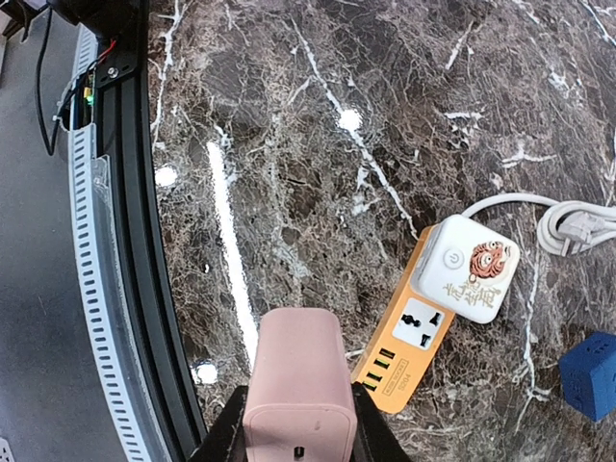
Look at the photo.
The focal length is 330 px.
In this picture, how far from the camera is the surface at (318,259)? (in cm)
Approx. 28.8 cm
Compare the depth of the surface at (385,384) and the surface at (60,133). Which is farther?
The surface at (60,133)
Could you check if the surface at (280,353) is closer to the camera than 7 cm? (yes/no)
No
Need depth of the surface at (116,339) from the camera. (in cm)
Approx. 31.1 cm
